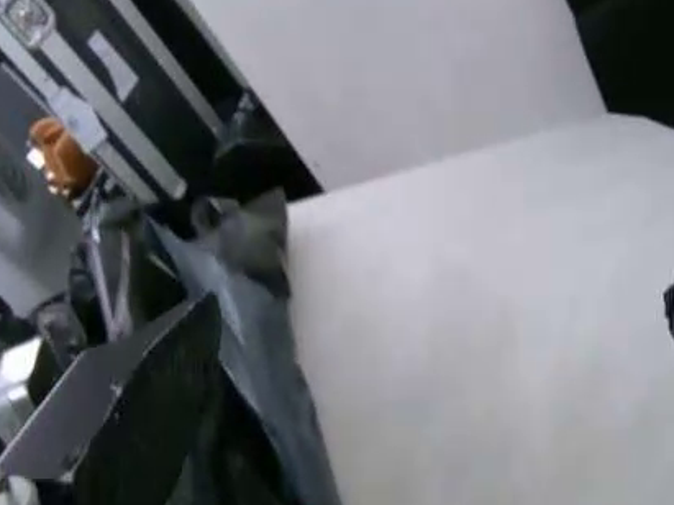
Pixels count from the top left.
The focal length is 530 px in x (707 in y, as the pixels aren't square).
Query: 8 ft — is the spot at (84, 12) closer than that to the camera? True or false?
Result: true
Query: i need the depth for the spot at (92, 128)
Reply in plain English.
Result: Seen from the camera, the spot at (92, 128) lies at a depth of 4.2 ft.
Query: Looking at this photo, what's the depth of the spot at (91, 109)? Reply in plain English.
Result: As far as I can tell, the spot at (91, 109) is 4.2 ft from the camera.
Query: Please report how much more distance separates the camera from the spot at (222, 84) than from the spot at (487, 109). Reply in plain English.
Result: Relative to the camera, the spot at (222, 84) is deeper than the spot at (487, 109) by 2.8 ft.
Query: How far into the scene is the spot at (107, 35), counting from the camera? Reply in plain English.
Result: In camera coordinates, the spot at (107, 35) has a depth of 4.2 ft.
